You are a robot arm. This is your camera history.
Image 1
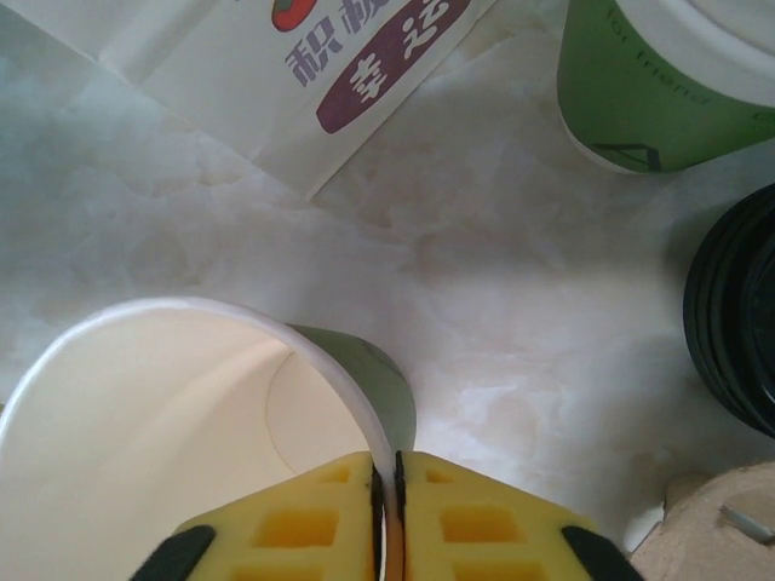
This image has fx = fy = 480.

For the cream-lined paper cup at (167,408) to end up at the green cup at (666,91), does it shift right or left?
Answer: right
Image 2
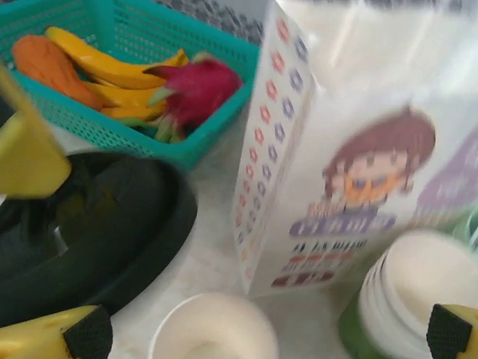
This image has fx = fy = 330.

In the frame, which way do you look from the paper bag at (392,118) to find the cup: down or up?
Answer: down
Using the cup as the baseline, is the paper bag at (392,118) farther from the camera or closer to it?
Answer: closer
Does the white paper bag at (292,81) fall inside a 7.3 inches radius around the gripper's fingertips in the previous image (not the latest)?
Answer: yes
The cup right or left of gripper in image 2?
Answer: left
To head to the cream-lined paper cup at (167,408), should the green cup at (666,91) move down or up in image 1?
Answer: down
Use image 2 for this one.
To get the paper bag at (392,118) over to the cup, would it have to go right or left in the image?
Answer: left
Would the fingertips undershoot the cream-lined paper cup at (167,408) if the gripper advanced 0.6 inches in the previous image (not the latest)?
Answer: yes
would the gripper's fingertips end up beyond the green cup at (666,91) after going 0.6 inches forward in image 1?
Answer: no
